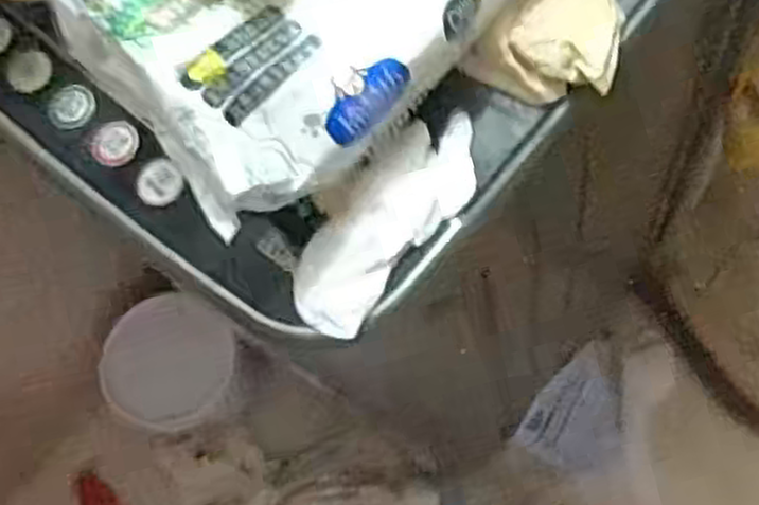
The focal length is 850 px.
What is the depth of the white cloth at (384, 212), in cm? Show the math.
Opposite edges: (471, 120), (302, 320)
True size ≈ 11.7 cm
Apparent size = √((471 − 302)² + (320 − 120)²) = 262 px
Distance = focal length × true size / apparent size = 850 × 11.7 / 262 = 38.0 cm
